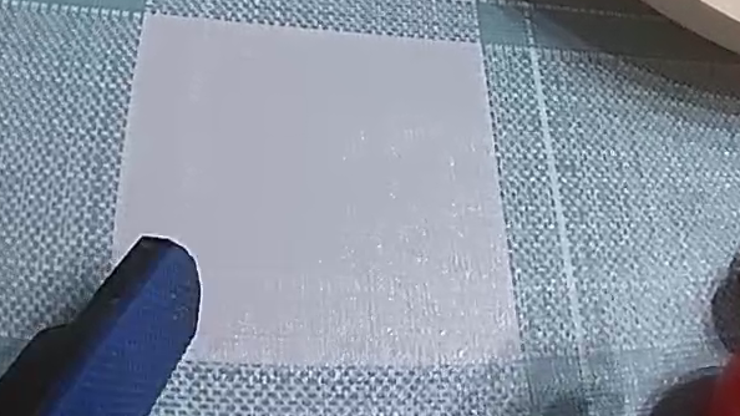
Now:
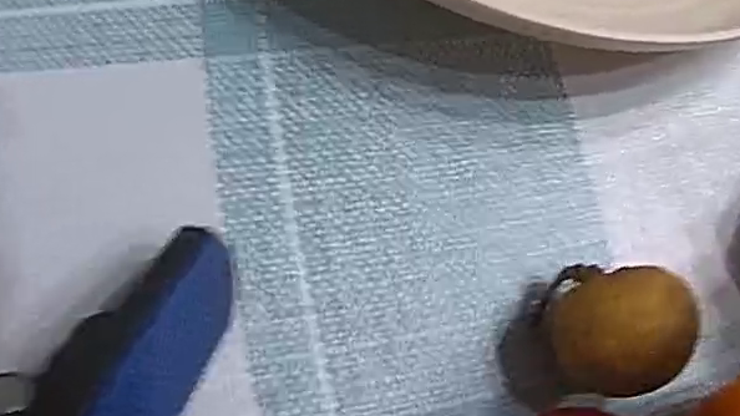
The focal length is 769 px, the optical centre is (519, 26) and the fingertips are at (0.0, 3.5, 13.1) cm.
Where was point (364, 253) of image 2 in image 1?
[610, 212]
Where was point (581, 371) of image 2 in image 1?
out of view
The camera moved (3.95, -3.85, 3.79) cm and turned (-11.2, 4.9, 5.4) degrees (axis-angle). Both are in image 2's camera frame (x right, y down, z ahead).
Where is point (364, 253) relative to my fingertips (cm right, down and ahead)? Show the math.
Match in image 1: (610, 212)
Lens distortion: small
Without the rotation = (610, 212) rotated by (11.2, -4.9, -5.4) degrees = (552, 52)
Disparity in y = 52 - 253 = -201 px
Pixels from centre = 52 - 26 = 26 px
Depth = (focal length · move down - pixels from centre · move ahead) / disparity = (769 · (-3.85) - 26 · 3.79) / (-201) = (-2960.65 - 98.54) / (-201) = -3059.19 / (-201) = 15.2 cm
Right of the camera ≈ -3.2 cm
Down from the camera ≈ 4.7 cm
Offset = (right, down, depth) - fingertips = (-3.2, 4.7, 15.2) - (0.0, 3.5, 13.1) = (-3.2, 1.2, 2.1) cm
Between the fingers? no
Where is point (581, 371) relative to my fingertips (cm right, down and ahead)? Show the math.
Match in image 1: out of view, so can't triangulate
Estimated depth ≈ 13.5 cm
Right of the camera ≈ 1.2 cm
Down from the camera ≈ 6.6 cm
Offset = (right, down, depth) - fingertips = (1.2, 6.6, 13.5) - (0.0, 3.5, 13.1) = (1.2, 3.1, 0.4) cm
Between the fingers? no
